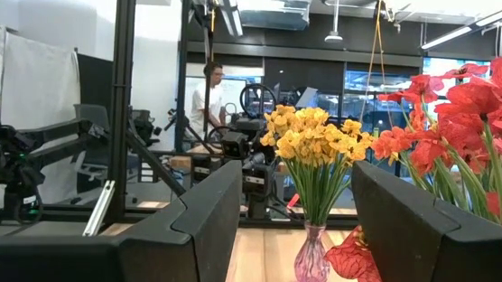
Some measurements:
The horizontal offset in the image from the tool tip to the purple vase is forty-seven millimetres to the right.
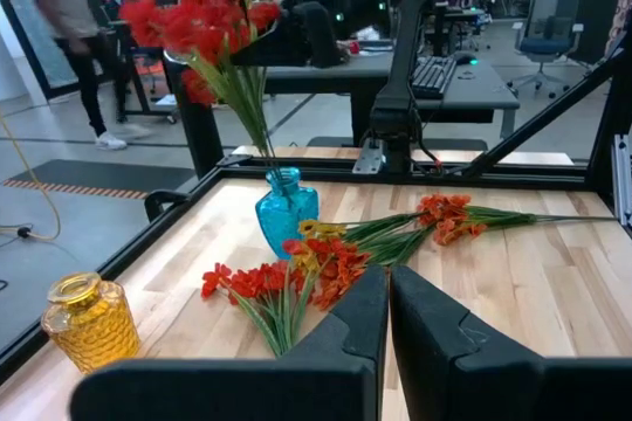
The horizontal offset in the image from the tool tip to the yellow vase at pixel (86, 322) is two hundred sixty-nine millimetres to the left.
